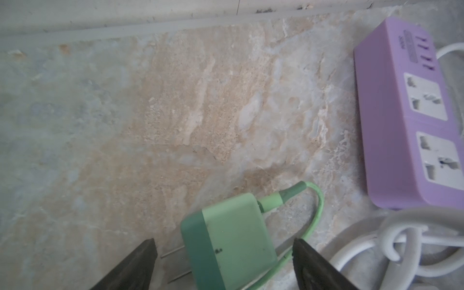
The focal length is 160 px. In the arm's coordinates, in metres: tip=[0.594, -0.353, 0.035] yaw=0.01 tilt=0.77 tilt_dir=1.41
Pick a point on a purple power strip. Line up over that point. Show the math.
Purple power strip: pixel (411, 113)
Spot straight below the gripper: (222, 248)
Offset right in the picture ≈ 0.144 m
Offset up in the picture ≈ 0.085 m
Picture right, in the arm's axes = (cos(yaw), sin(yaw)) = (cos(0.01), sin(0.01)) = (1.000, 0.010)
Picture up, in the arm's axes = (-sin(yaw), cos(yaw)) = (-0.010, 1.000)
Move = offset right × picture right + offset up × picture up = 0.144 × (1.000, 0.010) + 0.085 × (-0.010, 1.000) = (0.143, 0.086) m
Goal = tip + move = (0.594, -0.353) + (0.143, 0.086) = (0.737, -0.267) m
Length of the move = √(0.143² + 0.086²) = 0.167 m
Lined up before moving (within 0.02 m)? 0.167 ≥ 0.02, so no
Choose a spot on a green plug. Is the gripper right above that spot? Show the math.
Green plug: pixel (231, 241)
Spot straight below the gripper: (222, 248)
Offset right in the picture ≈ 0.003 m
Offset up in the picture ≈ 0.005 m
Picture right, in the arm's axes = (cos(yaw), sin(yaw)) = (cos(0.01), sin(0.01)) = (1.000, 0.010)
Picture up, in the arm's axes = (-sin(yaw), cos(yaw)) = (-0.010, 1.000)
Move = offset right × picture right + offset up × picture up = 0.003 × (1.000, 0.010) + 0.005 × (-0.010, 1.000) = (0.003, 0.005) m
Goal = tip + move = (0.594, -0.353) + (0.003, 0.005) = (0.597, -0.348) m
Length of the move = √(0.003² + 0.005²) = 0.006 m
Lined up (within 0.02 m)? 0.006 < 0.02, so yes
